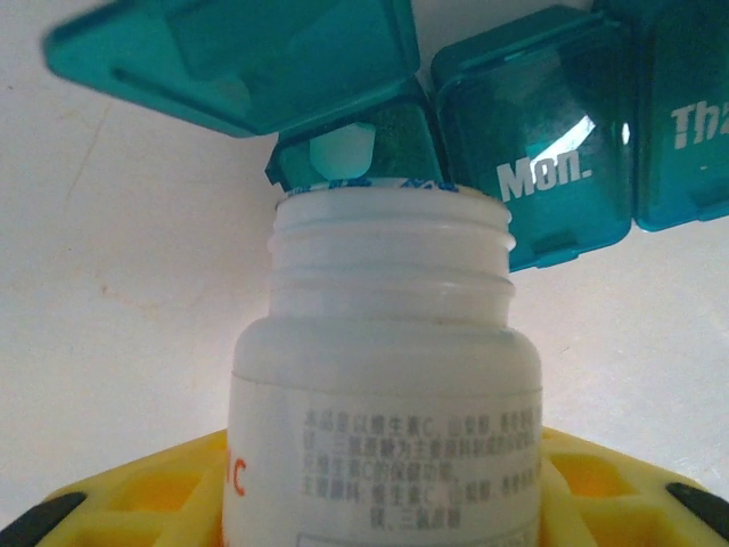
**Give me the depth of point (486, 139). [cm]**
7.6 centimeters.

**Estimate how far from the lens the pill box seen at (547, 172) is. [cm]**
8.0 centimeters.

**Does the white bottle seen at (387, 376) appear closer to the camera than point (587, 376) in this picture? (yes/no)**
Yes.

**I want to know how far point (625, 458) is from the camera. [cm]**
7.0 centimeters.

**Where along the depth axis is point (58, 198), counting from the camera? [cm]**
9.9 centimeters.

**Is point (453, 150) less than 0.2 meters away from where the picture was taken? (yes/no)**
Yes.

